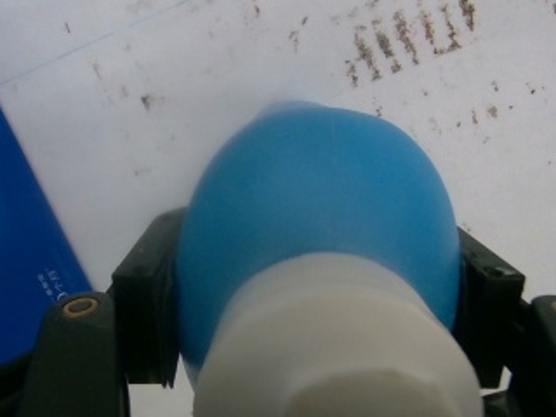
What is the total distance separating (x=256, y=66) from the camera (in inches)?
8.25

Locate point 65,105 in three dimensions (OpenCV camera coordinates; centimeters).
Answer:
(-12.5, -6.1, 21.4)

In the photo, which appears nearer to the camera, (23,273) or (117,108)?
(23,273)

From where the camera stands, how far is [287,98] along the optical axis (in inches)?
8.42

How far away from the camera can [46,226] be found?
218mm

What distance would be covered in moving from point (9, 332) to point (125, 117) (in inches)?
5.01

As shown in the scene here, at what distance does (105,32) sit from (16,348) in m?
0.171

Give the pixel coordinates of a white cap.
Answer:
[334, 346]

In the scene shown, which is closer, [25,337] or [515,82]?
[25,337]

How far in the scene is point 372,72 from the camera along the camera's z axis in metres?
0.211

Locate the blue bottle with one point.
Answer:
(317, 190)

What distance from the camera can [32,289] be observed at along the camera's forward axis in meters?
0.194

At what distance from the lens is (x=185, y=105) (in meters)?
0.214

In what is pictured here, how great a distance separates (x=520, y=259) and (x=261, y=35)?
0.672ft

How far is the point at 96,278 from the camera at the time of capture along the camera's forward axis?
0.241 m

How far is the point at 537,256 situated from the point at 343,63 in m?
0.167

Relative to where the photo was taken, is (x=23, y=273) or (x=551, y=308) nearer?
(x=551, y=308)

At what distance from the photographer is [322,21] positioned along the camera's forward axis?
20.4 cm

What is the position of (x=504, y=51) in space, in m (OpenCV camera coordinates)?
(0.122, -0.085, 0.208)
